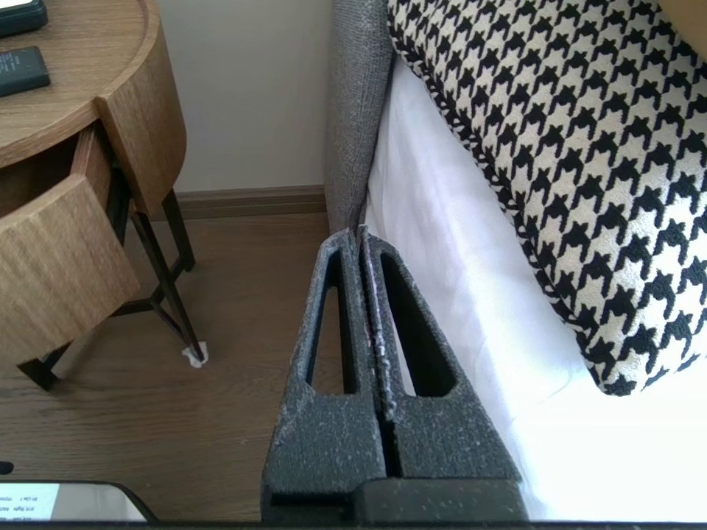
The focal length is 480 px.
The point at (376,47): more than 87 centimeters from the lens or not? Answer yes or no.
No.
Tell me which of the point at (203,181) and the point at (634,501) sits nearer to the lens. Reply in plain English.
Going with the point at (634,501).
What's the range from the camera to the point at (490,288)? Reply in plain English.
About 30.6 centimeters.
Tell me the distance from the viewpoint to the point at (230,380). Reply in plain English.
The camera is 95.0 centimeters from the point at (230,380).
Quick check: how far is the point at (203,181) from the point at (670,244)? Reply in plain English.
Roughly 99.2 centimeters in a straight line.
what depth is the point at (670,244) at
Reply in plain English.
About 25.1 centimeters from the camera.
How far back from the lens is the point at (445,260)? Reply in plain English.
Maybe 35.0 centimeters.
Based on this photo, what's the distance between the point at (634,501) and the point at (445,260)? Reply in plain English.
It's about 18.0 centimeters.
